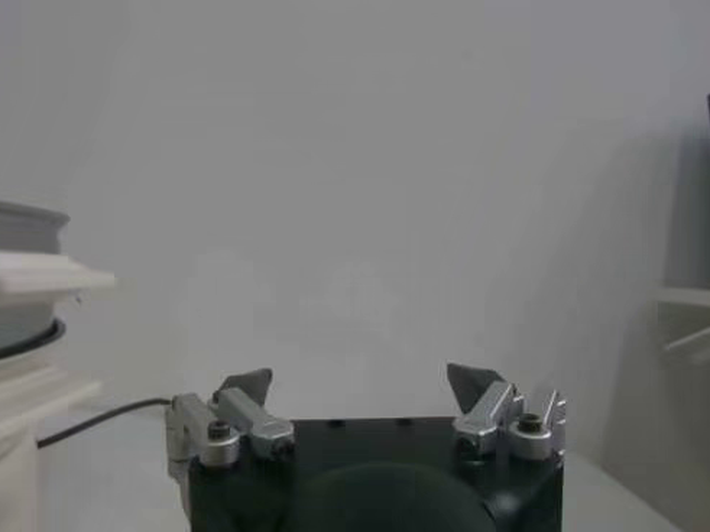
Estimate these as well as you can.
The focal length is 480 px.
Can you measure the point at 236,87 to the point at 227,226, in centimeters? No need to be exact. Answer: Around 16 centimetres.
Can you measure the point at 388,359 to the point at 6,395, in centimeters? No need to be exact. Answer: Around 43 centimetres.
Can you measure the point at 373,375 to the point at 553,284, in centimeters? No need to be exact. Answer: Around 26 centimetres.
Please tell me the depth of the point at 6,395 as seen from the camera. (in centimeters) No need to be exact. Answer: Close to 21 centimetres.
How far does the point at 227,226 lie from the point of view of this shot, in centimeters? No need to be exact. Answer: Around 56 centimetres.
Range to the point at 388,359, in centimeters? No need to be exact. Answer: Looks like 59 centimetres.
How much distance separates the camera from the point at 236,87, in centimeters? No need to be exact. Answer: Its depth is about 56 centimetres.
